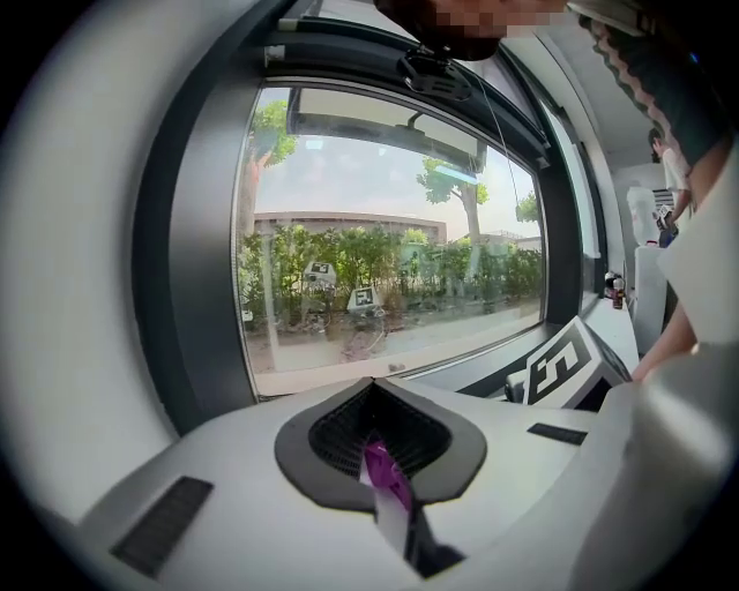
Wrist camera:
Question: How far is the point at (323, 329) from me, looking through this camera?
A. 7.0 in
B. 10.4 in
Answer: B. 10.4 in

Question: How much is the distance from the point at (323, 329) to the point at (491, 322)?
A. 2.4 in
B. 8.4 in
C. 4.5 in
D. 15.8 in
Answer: D. 15.8 in

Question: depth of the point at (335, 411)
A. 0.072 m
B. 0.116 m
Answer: A. 0.072 m

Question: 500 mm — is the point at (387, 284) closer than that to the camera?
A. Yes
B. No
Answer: A. Yes

